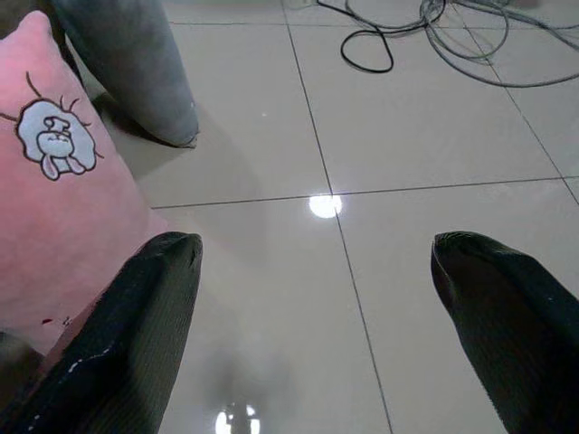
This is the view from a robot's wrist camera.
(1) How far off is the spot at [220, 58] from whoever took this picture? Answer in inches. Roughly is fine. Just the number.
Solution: 35
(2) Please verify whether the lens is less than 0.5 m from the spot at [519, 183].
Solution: nope
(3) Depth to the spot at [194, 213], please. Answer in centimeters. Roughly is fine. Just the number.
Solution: 68
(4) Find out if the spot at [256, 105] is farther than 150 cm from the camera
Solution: nope
